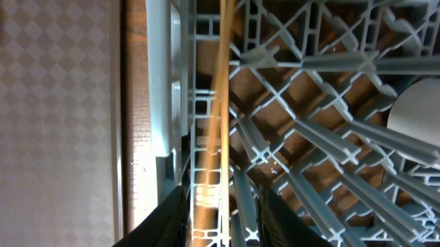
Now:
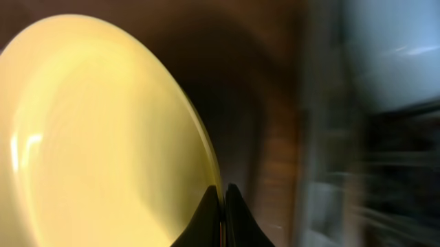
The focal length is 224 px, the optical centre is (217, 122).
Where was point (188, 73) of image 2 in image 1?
out of view
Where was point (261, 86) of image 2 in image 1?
out of view
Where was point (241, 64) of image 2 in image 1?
out of view
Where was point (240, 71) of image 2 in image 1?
out of view
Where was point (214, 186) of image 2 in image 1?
on the gripper
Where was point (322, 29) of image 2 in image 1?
out of view
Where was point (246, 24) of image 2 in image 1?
out of view
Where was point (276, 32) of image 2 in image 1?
out of view
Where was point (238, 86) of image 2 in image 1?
out of view
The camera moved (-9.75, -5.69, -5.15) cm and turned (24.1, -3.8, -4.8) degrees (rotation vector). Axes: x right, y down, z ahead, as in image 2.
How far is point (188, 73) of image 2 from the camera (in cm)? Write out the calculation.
Match in image 1: out of view, so can't triangulate
Depth: about 29.2 cm
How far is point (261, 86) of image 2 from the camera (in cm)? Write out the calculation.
Match in image 1: out of view, so can't triangulate
Depth: about 28.3 cm
